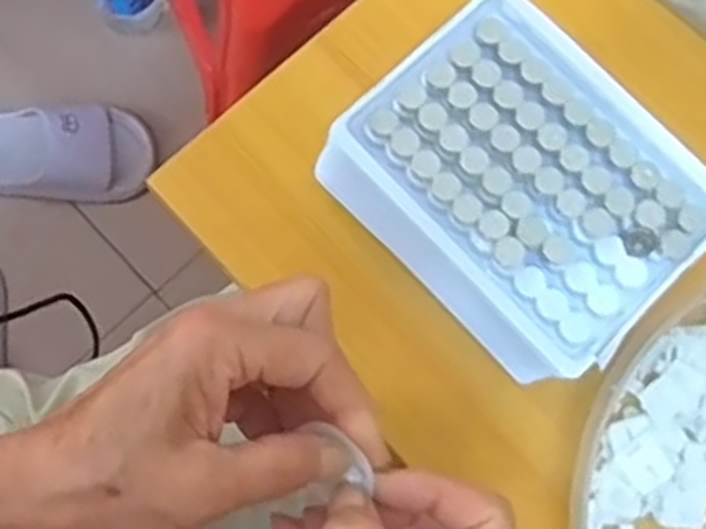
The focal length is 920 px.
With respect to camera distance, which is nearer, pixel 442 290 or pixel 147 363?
pixel 147 363

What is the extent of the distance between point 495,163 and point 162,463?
17.2cm

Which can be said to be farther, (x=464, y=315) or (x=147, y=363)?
(x=464, y=315)

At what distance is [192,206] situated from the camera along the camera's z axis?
0.404 m

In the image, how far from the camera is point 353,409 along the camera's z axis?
0.295 meters

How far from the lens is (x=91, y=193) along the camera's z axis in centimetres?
87.3

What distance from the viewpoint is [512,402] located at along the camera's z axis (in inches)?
15.84

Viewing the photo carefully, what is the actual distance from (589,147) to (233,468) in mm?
187

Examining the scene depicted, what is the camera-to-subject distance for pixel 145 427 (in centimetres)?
26.6

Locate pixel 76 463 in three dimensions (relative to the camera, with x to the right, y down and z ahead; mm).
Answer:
(-81, 58, 261)

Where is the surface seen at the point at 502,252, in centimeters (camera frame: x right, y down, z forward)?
(5.4, -0.5, 35.3)

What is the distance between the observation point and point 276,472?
28.2cm

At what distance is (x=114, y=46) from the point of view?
36.93 inches

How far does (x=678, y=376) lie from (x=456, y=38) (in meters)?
0.169

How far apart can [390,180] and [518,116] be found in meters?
0.055

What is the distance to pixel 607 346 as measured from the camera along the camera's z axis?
352 millimetres

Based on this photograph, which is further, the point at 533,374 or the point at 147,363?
the point at 533,374

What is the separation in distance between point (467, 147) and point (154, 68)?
0.674 meters

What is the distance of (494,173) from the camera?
1.166 ft

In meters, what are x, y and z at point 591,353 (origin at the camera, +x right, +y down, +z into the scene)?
(0.085, 0.032, 0.351)
